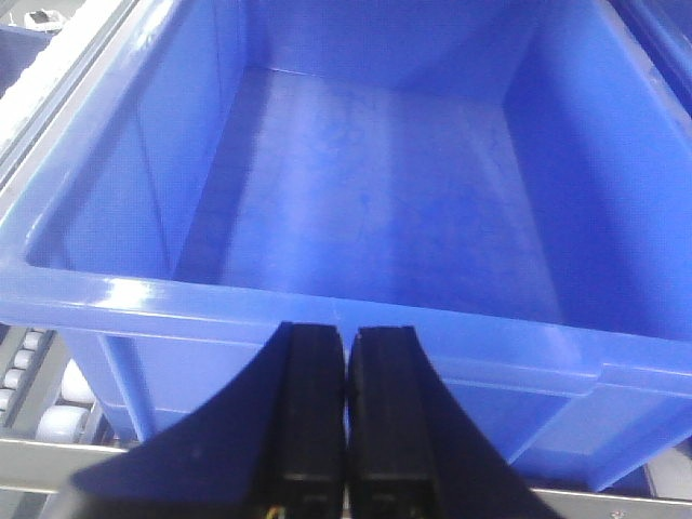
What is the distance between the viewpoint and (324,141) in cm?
55.4

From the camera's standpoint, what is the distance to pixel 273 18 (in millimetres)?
583

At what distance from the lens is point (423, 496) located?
0.071 m

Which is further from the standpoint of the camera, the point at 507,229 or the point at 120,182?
the point at 507,229

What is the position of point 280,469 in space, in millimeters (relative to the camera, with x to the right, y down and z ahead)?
(-7, 33, 75)

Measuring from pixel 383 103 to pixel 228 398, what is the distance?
1.838ft

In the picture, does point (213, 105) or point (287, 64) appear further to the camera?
point (287, 64)

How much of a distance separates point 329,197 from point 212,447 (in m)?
0.434

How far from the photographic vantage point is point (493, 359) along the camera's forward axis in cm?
20.6

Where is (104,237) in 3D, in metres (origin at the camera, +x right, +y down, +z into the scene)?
(-0.118, 0.001, 0.277)

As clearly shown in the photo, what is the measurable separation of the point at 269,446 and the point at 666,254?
1.097ft

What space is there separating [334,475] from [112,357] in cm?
18.3

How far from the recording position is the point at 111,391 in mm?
277

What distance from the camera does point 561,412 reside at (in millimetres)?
250

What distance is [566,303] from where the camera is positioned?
0.435 meters

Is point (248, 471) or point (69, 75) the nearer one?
point (248, 471)

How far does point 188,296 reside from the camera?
0.674 feet
